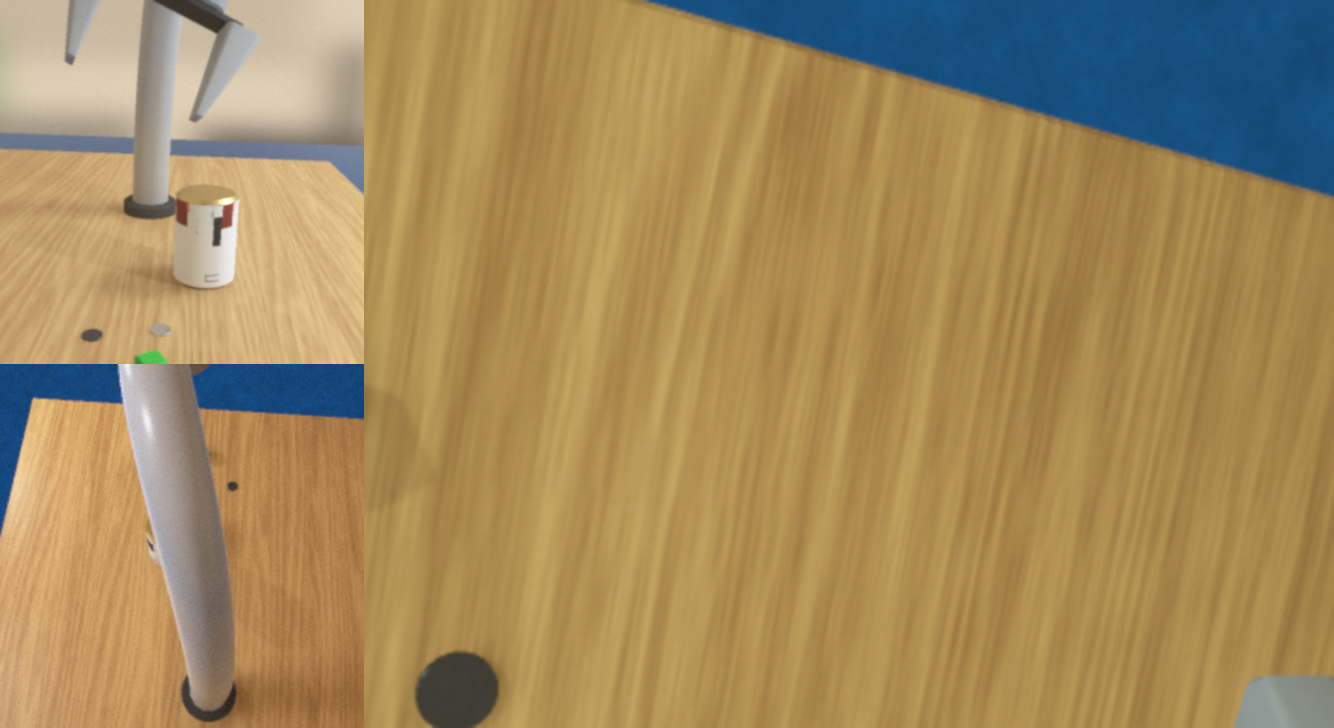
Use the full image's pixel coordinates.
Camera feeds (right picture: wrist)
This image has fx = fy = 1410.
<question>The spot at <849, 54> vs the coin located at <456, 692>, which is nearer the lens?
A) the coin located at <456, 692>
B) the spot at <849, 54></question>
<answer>A</answer>
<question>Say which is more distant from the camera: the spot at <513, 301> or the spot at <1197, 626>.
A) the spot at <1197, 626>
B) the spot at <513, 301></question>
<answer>A</answer>
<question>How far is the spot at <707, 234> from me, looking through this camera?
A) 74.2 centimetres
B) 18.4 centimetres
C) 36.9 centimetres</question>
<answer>C</answer>
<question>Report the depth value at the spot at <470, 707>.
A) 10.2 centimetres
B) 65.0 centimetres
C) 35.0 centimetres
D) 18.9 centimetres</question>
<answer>C</answer>
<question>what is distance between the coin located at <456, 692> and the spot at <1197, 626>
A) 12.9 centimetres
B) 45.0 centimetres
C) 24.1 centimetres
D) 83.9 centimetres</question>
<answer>C</answer>
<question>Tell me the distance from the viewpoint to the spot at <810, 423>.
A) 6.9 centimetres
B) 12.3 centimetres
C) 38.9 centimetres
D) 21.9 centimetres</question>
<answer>C</answer>
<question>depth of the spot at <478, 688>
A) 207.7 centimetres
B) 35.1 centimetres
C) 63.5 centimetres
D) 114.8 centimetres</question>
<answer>B</answer>
